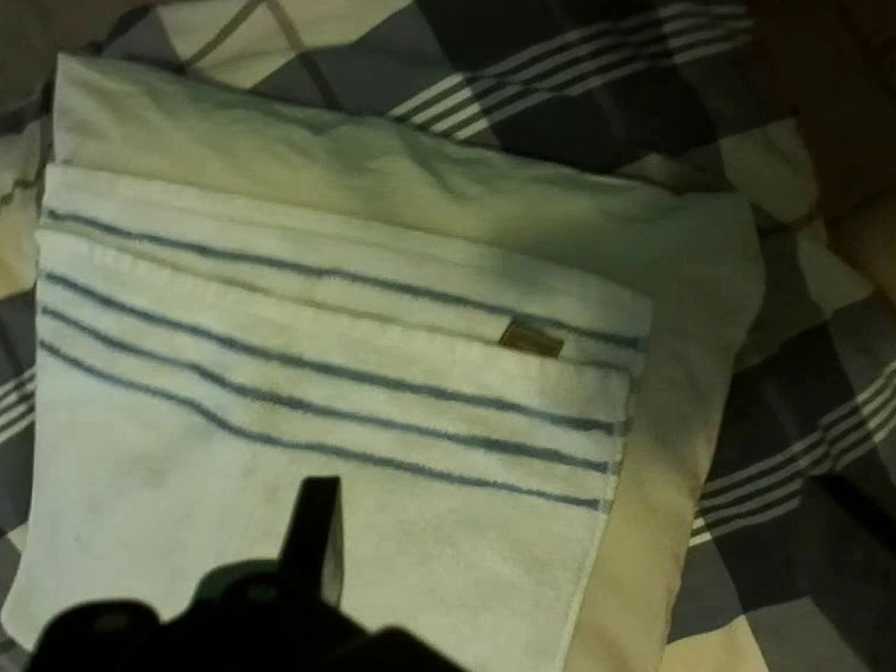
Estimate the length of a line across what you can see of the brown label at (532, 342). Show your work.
Real size ~ 3.1 cm
Endpoints: (505, 331), (559, 353)
Apparent size = sqrt((559 - 505)**2 + (353 - 331)**2) = 58 px
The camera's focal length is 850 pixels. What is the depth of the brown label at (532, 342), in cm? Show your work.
Depth = focal length * real size / apparent size = 850 * 3.1 / 58 = 45.4 cm
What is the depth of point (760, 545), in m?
0.561
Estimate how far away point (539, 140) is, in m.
0.524
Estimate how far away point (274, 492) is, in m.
0.499
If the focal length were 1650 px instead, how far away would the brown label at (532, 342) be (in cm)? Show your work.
Depth = focal length * real size / apparent size = 1650 * 3.1 / 58 = 88.2 cm
